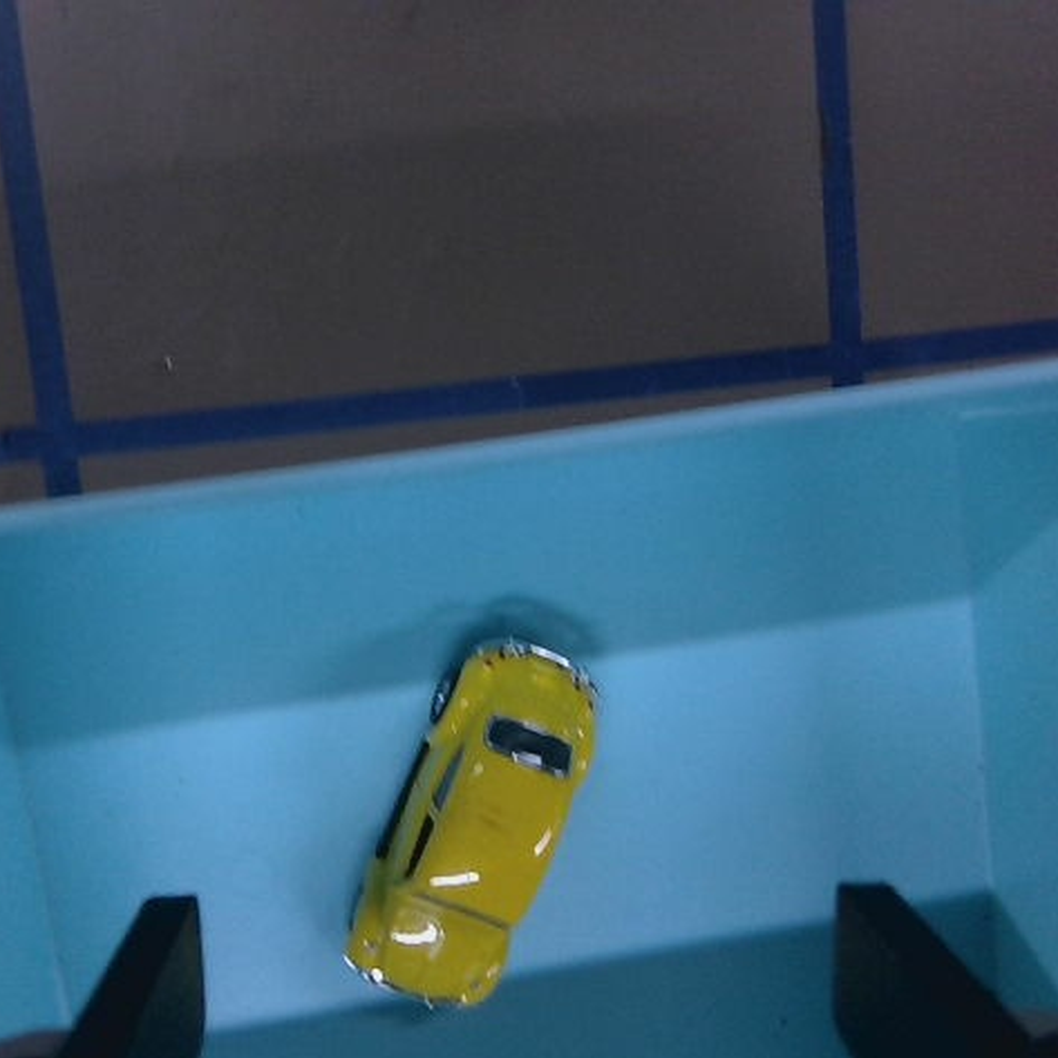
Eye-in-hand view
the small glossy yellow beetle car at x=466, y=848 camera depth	301 mm
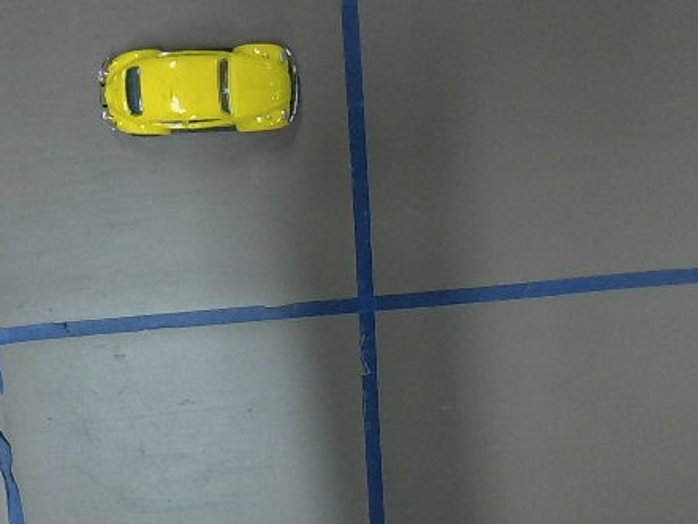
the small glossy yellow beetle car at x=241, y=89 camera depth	407 mm
